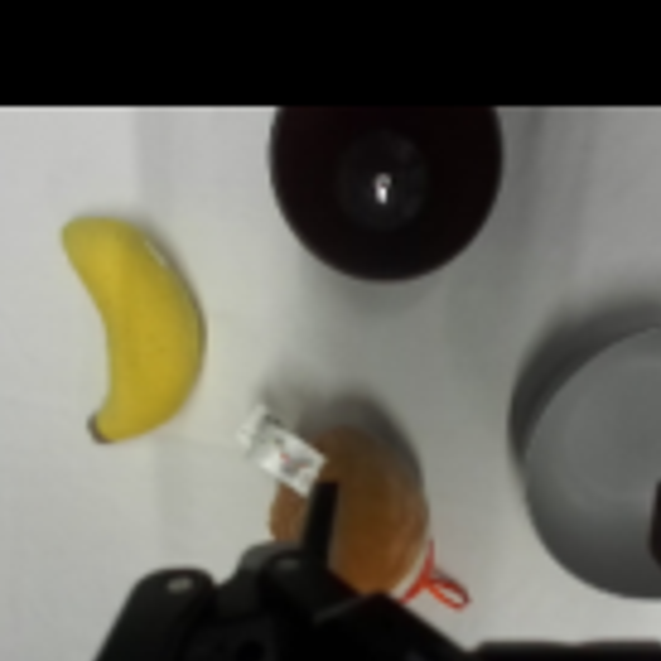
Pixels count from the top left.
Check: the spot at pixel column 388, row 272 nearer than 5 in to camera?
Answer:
No.
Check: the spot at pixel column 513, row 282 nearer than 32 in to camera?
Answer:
Yes.
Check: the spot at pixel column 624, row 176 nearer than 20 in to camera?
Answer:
Yes.
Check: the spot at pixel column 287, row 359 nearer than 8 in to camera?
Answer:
No.
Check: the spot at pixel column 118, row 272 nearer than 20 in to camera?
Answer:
Yes.
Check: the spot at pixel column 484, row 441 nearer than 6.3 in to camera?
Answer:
No.
